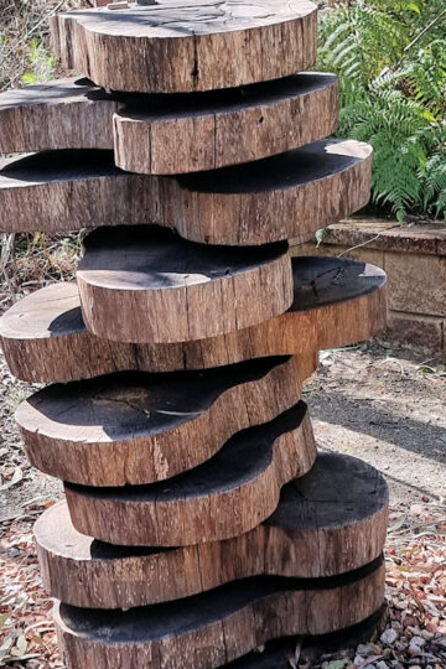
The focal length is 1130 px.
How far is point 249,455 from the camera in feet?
8.79

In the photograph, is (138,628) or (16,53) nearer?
(138,628)

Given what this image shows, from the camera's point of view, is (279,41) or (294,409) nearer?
(279,41)

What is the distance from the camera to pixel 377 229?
5.14 m

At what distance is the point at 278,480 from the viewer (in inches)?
106

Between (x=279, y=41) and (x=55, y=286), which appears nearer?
(x=279, y=41)

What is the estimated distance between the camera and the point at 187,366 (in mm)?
2627

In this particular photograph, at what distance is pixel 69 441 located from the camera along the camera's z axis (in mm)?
2446

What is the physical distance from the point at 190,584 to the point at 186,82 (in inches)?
45.4

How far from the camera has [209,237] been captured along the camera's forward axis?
2.44 metres

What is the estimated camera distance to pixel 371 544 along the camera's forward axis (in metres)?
2.77

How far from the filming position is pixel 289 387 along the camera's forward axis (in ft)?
9.19

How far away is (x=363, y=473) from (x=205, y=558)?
563 mm

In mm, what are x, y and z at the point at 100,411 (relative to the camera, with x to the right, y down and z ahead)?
(-282, 179, 2594)

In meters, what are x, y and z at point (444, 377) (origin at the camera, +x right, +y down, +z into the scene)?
(0.95, 0.18, 4.89)

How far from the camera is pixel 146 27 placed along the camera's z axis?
8.10 feet

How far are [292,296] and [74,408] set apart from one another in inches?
22.5

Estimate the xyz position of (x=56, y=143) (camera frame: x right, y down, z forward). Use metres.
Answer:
(-0.38, -0.44, 2.58)

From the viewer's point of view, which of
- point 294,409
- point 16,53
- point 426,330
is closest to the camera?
point 294,409

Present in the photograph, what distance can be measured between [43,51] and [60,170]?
4.15 m

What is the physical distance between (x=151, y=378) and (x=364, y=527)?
627 millimetres

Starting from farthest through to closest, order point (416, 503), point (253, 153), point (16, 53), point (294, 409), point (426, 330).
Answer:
1. point (16, 53)
2. point (426, 330)
3. point (416, 503)
4. point (294, 409)
5. point (253, 153)

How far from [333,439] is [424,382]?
749mm
